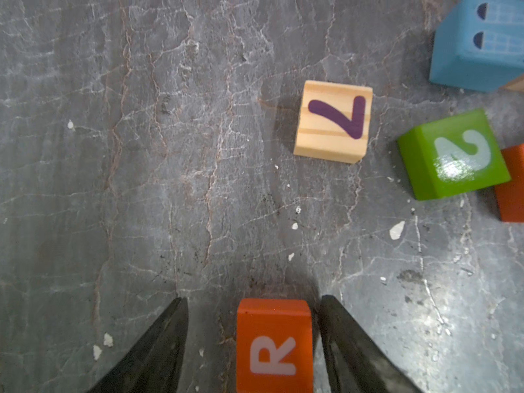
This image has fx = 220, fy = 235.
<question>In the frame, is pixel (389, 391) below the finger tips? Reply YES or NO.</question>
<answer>YES.</answer>
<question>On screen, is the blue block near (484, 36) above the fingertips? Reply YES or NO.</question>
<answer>YES.</answer>
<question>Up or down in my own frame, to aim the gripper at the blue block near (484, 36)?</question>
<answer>Go up.</answer>
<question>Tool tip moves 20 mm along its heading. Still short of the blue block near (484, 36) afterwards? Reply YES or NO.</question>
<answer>YES</answer>
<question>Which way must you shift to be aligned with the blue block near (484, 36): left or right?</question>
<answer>Should be right.</answer>
